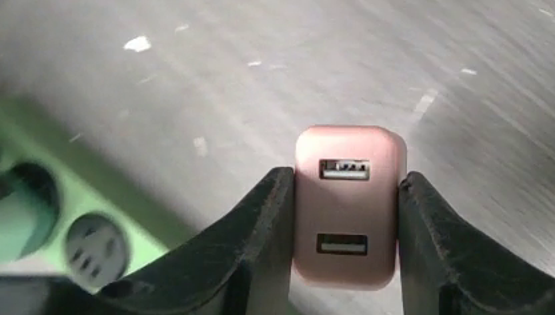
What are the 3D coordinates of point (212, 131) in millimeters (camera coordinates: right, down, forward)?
(-31, -13, 296)

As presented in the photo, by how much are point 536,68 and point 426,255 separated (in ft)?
0.580

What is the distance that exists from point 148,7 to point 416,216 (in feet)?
0.774

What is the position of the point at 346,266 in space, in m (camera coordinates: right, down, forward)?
(0.017, 0.026, 0.139)

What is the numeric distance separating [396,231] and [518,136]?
0.126 m

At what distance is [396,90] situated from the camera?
10.12 inches

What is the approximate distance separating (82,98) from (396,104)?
0.173 meters

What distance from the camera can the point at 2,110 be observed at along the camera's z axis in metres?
0.313

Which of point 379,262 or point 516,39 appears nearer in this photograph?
point 379,262

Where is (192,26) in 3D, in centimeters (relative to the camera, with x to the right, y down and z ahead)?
(-4.2, -6.7, 29.6)

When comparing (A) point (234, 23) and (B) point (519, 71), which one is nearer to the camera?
(B) point (519, 71)

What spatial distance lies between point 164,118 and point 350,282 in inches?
7.45

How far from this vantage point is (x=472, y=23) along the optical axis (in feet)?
0.791

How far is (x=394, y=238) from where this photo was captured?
0.138m

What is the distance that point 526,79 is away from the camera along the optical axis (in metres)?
0.234

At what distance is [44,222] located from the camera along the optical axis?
0.955ft

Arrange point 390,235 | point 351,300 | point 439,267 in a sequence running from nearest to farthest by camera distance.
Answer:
point 439,267 < point 390,235 < point 351,300

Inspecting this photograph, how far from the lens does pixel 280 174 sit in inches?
5.47

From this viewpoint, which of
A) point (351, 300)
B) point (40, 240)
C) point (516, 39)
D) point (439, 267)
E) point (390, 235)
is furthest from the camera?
point (40, 240)

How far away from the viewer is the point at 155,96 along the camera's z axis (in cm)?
30.8

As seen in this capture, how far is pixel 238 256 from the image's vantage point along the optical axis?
0.091 meters

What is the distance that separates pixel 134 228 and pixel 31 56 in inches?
4.97
